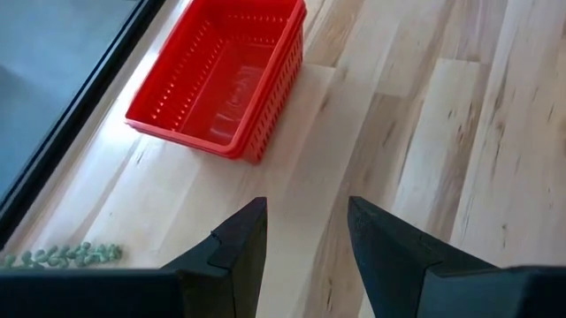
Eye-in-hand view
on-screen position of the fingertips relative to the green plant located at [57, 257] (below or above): above
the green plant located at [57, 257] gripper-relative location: left: 23.1 centimetres, down: 12.6 centimetres, forward: 12.9 centimetres
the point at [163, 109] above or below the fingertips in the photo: above
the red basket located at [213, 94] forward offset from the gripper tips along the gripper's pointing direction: 20.7 centimetres
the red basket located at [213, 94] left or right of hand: left
